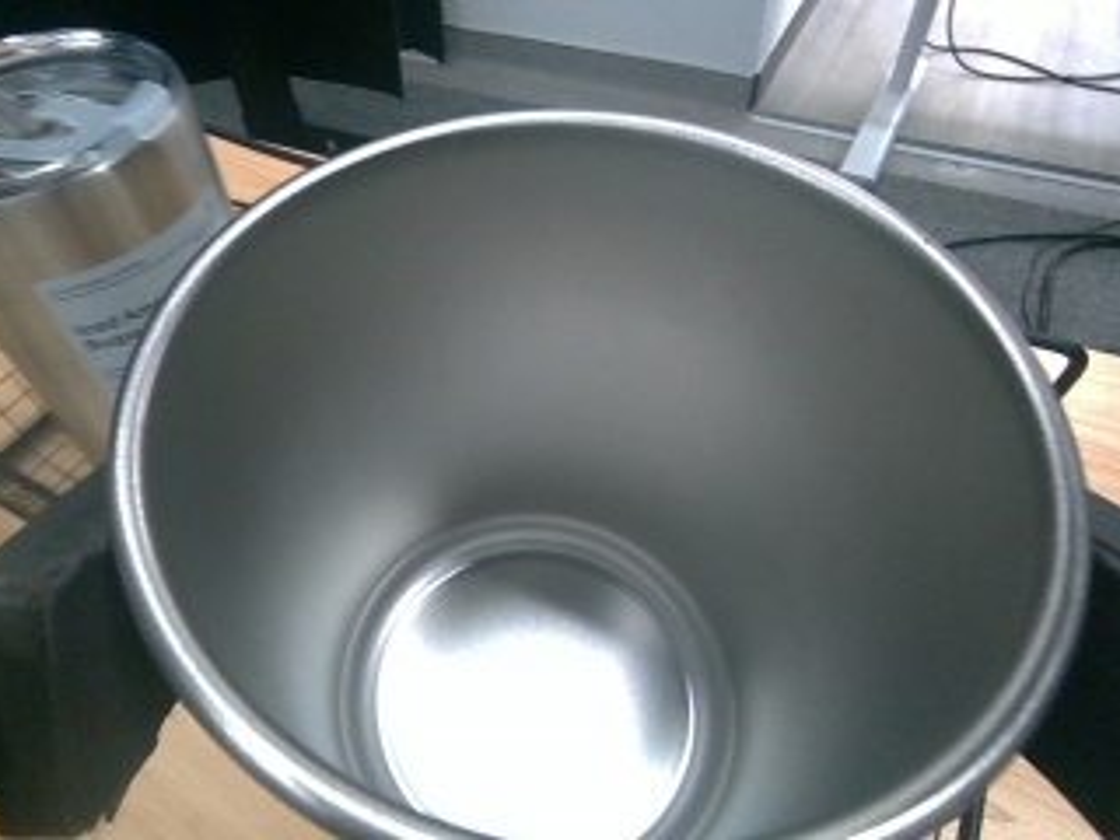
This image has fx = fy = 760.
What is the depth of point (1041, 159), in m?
1.482
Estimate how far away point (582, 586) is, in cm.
12.0
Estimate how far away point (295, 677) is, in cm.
9.0
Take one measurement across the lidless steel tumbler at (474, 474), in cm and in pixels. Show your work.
Real span ≈ 8.2 cm
Edges: (117, 474), (1079, 474)
Apparent span = 1079 − 117 = 962 px
